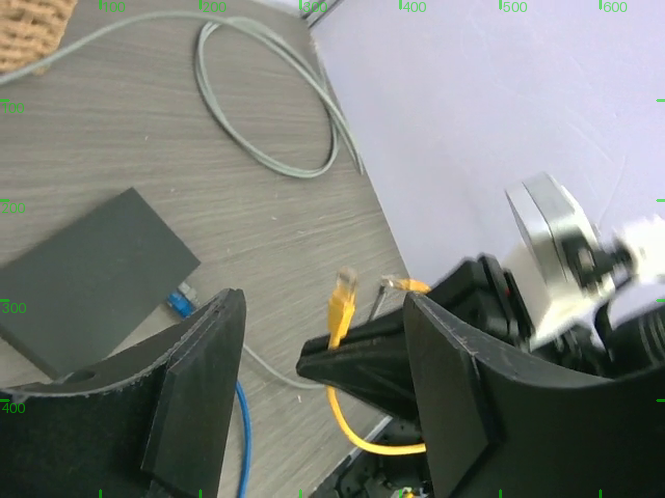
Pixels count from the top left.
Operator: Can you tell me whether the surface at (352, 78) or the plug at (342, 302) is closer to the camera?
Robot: Between the surface at (352, 78) and the plug at (342, 302), the lens is nearest to the plug at (342, 302).
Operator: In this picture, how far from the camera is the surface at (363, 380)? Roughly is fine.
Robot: From the lens, the surface at (363, 380) is about 25 cm away.
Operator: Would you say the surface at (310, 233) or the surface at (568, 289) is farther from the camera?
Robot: Ranking the surface at (310, 233) and the surface at (568, 289) by depth, the farther comes out as the surface at (310, 233).
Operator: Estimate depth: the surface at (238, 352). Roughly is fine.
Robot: Relative to the camera, the surface at (238, 352) sits at a depth of 14 cm.
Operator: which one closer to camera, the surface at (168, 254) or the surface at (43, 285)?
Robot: Between the surface at (168, 254) and the surface at (43, 285), the one that comes first in depth is the surface at (43, 285).
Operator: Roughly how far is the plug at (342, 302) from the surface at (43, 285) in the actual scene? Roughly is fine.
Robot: The segment joining the plug at (342, 302) and the surface at (43, 285) has a length of 24 cm.
